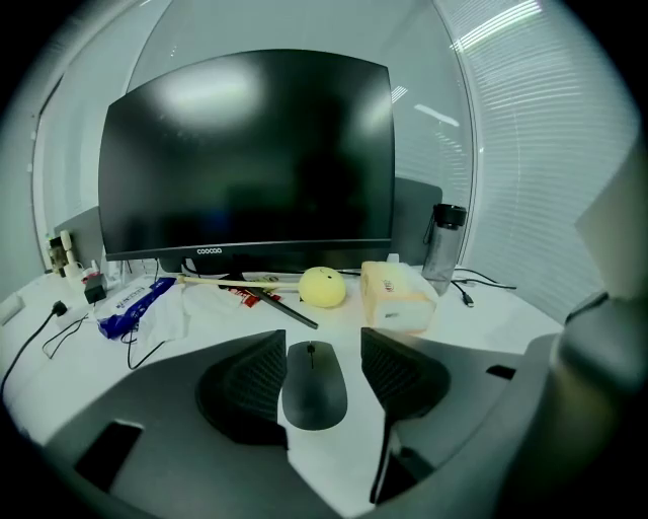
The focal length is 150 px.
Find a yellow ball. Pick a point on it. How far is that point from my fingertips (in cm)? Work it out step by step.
Where the fingertips would meet: at (334, 328), depth ≈ 11.0 cm
Yellow ball: at (320, 287), depth ≈ 24.7 cm
Forward = object depth − fingertip depth = 24.7 − 11.0 = 13.7 cm
Right of the fingertips ≈ -1.4 cm
Down from the fingertips ≈ -0.6 cm
Total distance = √(forward² + right² + down²) = √(13.7² + (-1.4)² + (-0.6)²) = 13.8 cm
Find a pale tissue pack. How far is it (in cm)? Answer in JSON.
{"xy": [399, 301], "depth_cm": 18.9}
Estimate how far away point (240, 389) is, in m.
0.048
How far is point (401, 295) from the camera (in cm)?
19.0
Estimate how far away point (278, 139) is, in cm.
17.9
